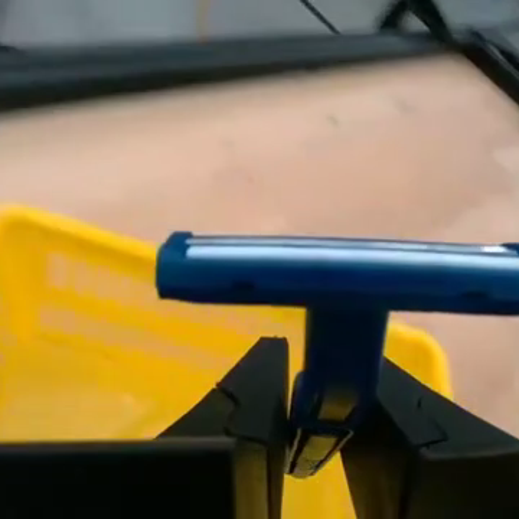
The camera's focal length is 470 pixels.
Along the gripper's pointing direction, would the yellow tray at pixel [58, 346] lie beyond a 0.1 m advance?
no
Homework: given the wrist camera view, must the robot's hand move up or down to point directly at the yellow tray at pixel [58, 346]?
down
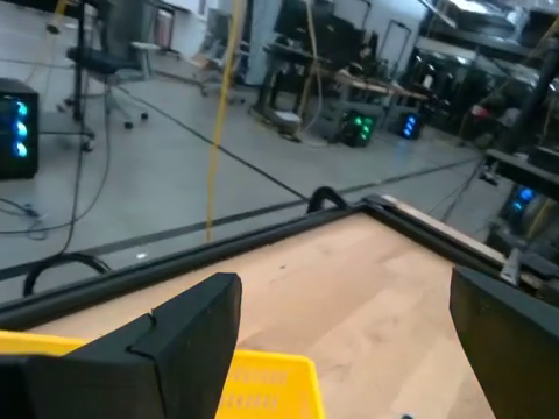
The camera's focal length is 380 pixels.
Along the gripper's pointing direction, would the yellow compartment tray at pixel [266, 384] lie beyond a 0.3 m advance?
no
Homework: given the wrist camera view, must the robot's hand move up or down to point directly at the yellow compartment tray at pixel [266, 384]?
down
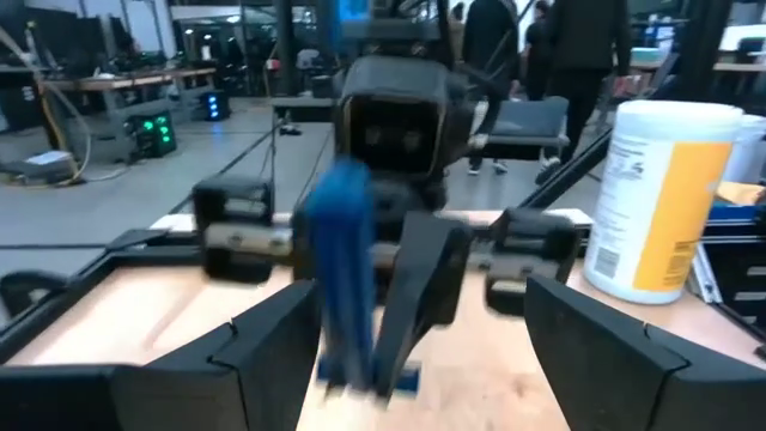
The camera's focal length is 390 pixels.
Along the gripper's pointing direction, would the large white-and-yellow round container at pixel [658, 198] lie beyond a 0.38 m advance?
no
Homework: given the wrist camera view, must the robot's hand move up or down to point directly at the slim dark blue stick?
up
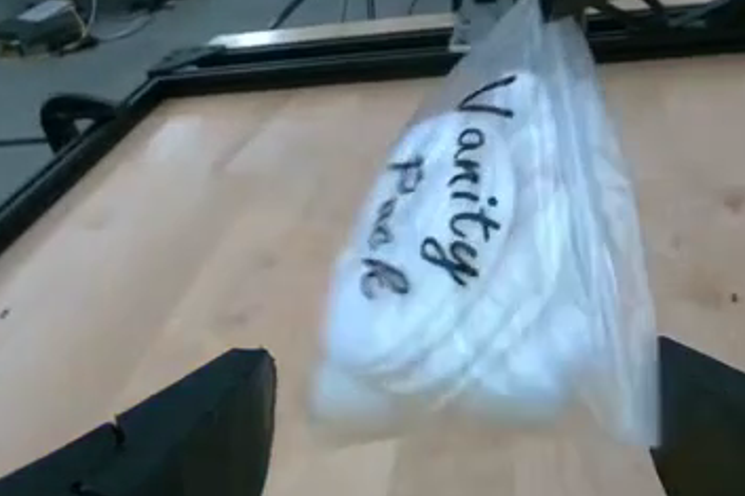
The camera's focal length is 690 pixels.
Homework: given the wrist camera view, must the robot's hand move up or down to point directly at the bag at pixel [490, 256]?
up
